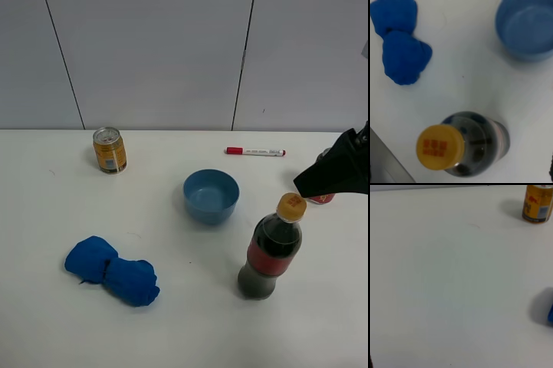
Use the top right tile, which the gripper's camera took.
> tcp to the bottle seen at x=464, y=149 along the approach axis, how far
46 mm from the fingertips.
